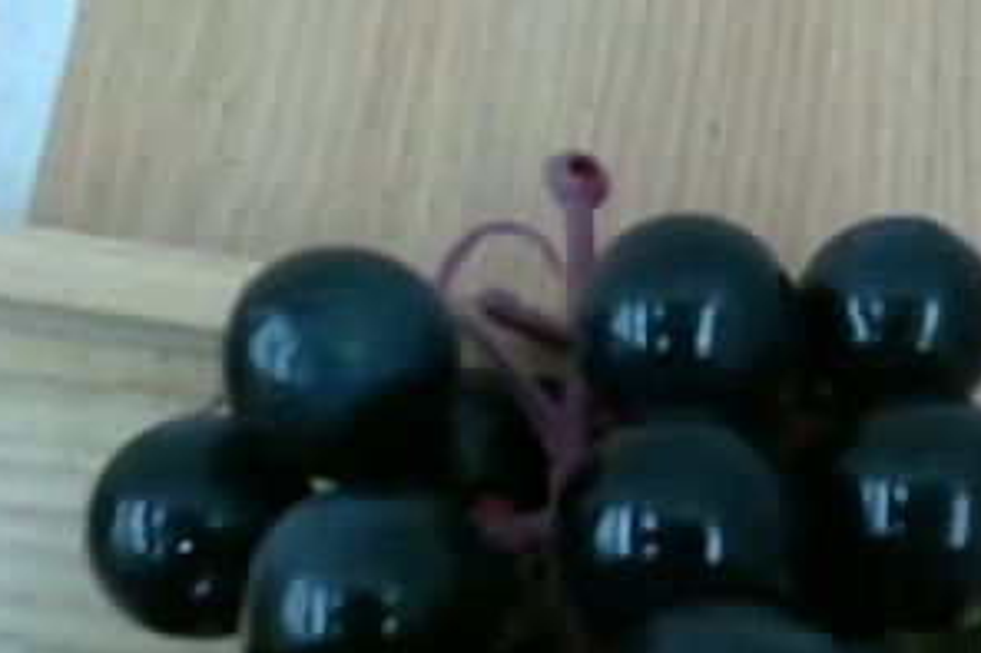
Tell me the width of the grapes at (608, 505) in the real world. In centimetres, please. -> 1.8cm
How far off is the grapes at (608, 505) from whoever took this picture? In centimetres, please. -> 9.6cm
